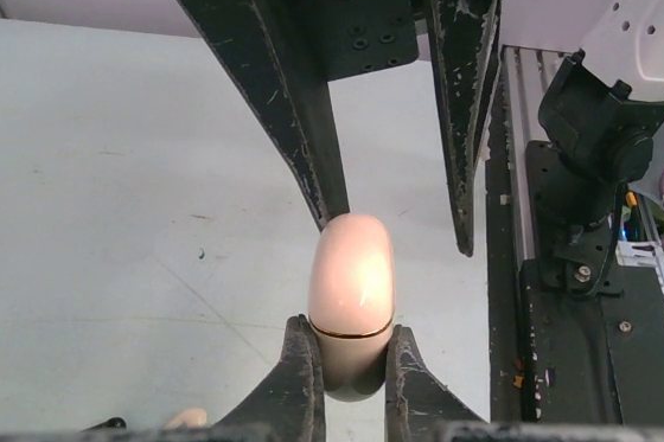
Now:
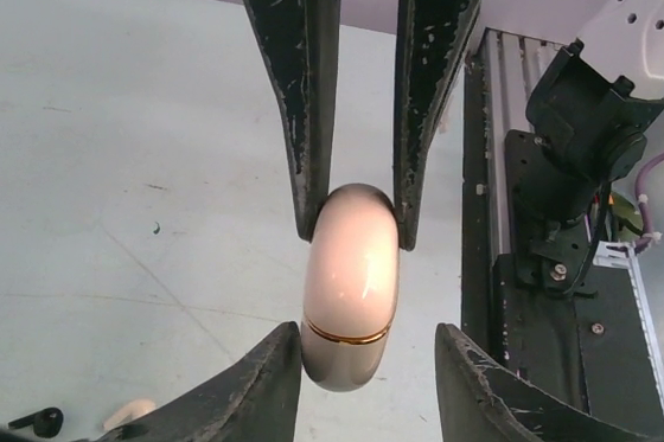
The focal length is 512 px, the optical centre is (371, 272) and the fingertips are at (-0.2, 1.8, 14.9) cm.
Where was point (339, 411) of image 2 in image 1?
[375, 414]
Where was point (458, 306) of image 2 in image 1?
[485, 311]
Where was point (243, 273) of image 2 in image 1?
[281, 290]
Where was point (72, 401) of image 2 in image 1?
[133, 411]
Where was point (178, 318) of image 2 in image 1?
[224, 334]
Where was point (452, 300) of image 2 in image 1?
[479, 306]
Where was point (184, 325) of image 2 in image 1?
[229, 340]
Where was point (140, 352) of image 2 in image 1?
[191, 366]
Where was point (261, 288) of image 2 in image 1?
[298, 303]
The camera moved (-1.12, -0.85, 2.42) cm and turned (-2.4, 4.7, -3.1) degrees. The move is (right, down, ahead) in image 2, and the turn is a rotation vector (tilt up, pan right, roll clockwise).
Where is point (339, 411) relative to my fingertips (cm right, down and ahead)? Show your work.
Match in image 1: (375, 414)
Lens distortion: small
With the camera's turn undone = (375, 414) rotated by (2.4, -4.7, 3.1) degrees = (326, 390)
Shift in y = 390 − 411 = -21 px
Pixels from centre = 390 − 272 = 118 px
Depth = (focal length × move down − pixels from centre × move ahead) / shift = (512 × (-0.85) − 118 × 2.42) / (-21) = (-435.2 − 285.56) / (-21) = -720.76 / (-21) = 34.3 cm
Right of the camera = (x − centre x) × depth / focal length = (339 − 371) × 34.3 / 512 = -2.1 cm
Down from the camera = (y − centre y) × depth / focal length = (411 − 272) × 34.3 / 512 = 9.3 cm
Offset = (right, down, depth) − fingertips = (-2.1, 9.3, 34.3) − (-0.2, 1.8, 14.9) = (-1.9, 7.5, 19.4) cm
Would the fingertips close on that exact spot? no
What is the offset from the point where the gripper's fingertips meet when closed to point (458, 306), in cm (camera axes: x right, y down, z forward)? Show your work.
Match in image 1: (485, 311)
Lens distortion: small
With the camera's turn undone = (485, 311) rotated by (2.4, -4.7, 3.1) degrees = (440, 294)
Shift in x = 440 − 458 = -18 px
Pixels from centre = 440 − 371 = 69 px
Depth = (focal length × move right − pixels from centre × move ahead) / shift = (512 × (-1.12) − 69 × 2.42) / (-18) = (-573.44 − 166.98) / (-18) = -740.42 / (-18) = 41.1 cm
Right of the camera = (x − centre x) × depth / focal length = (458 − 371) × 41.1 / 512 = 7.0 cm
Down from the camera = (y − centre y) × depth / focal length = (306 − 272) × 41.1 / 512 = 2.7 cm
Offset = (right, down, depth) − fingertips = (7.0, 2.7, 41.1) − (-0.2, 1.8, 14.9) = (7.2, 0.9, 26.2) cm
Would the fingertips close on that exact spot? no
